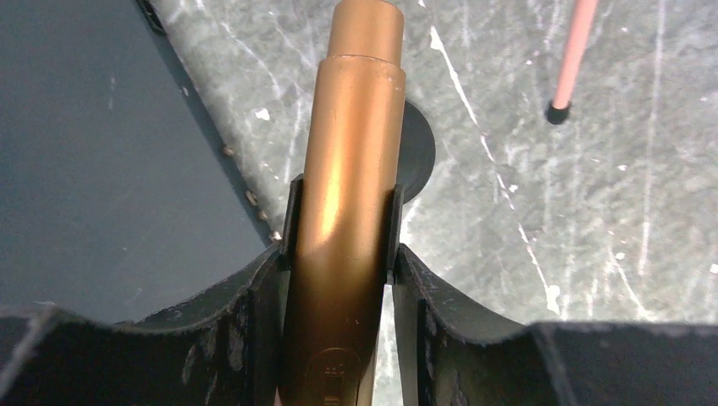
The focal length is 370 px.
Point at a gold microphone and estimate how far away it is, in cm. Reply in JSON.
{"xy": [337, 278], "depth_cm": 12.2}
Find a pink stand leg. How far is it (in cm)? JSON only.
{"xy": [577, 31], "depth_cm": 24.9}
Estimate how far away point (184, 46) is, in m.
0.34
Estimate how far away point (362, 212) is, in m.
0.12
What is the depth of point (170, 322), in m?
0.07
